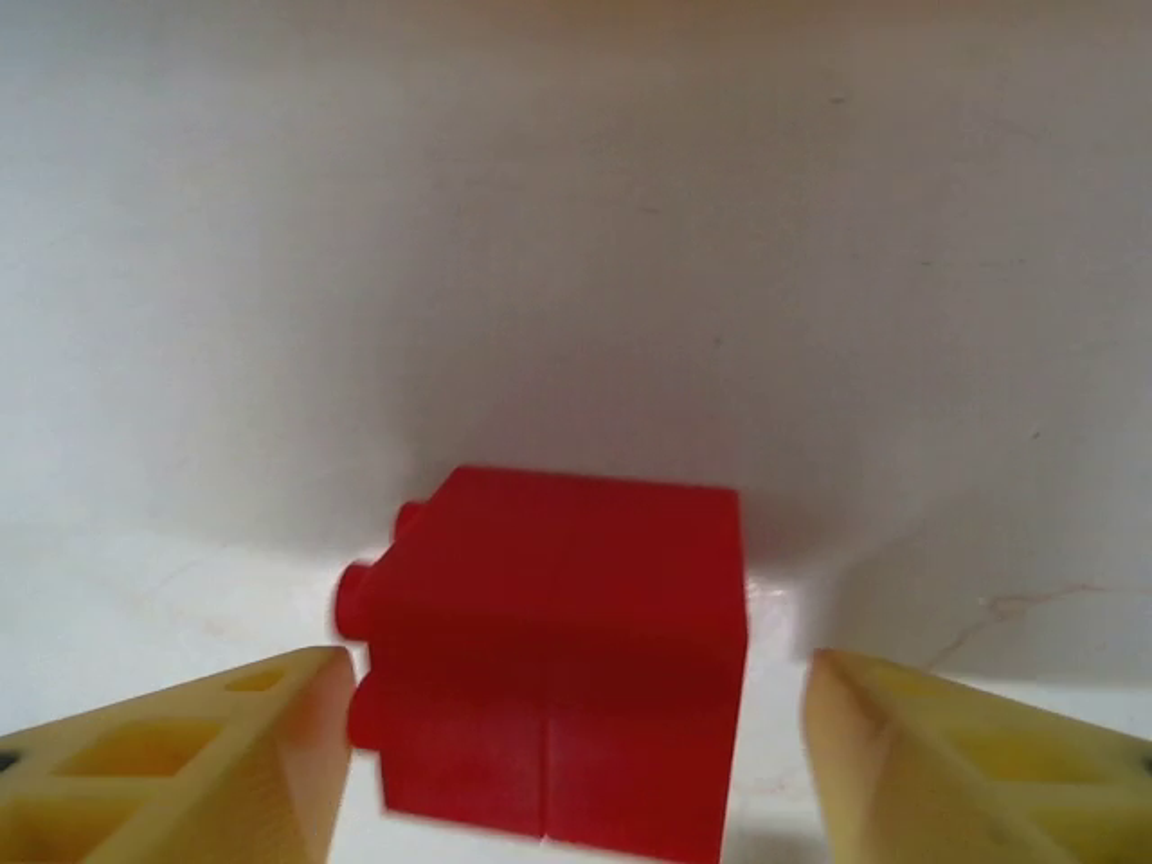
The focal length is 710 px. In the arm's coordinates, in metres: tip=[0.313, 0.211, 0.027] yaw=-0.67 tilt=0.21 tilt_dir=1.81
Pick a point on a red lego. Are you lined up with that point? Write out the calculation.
Red lego: pixel (558, 648)
Where the gripper would land: (582, 684)
Gap right in the image ≈ 0.002 m
Gap up in the image ≈ 0.020 m
Image right, in the arm's axes = (cos(yaw), sin(yaw)) = (cos(-0.67), sin(-0.67)) = (0.784, -0.621)
Image up, in the arm's axes = (-sin(yaw), cos(yaw)) = (0.621, 0.784)
Move = gap right × image right + gap up × image up = 0.002 × (0.784, -0.621) + 0.020 × (0.621, 0.784) = (0.014, 0.014) m
Target = tip + move = (0.313, 0.211) + (0.014, 0.014) = (0.327, 0.225) m
Distance to move = √(0.014² + 0.014²) = 0.01980 m
Lined up (within 0.02 m)? 0.01980 < 0.02, so yes
